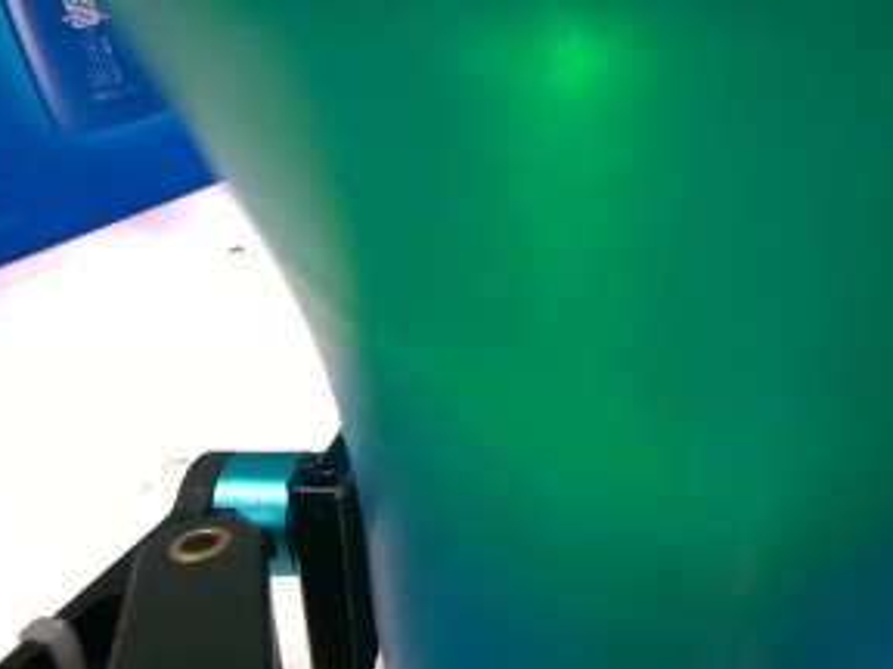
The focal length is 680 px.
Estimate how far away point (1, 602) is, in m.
0.169
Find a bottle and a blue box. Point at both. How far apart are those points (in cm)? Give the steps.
Bottle: pixel (97, 94), depth ≈ 32.4 cm
Blue box: pixel (29, 144), depth ≈ 31.0 cm
Offset in the image plane ≈ 3.7 cm
Depth offset = 32.4 - 31.0 = 1.4 cm
Straight-line distance = √(offset in the image plane² + depth offset²) = √(3.7² + 1.4²) = 4.0 cm
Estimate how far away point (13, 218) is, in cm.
31.5
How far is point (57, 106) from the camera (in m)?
0.313
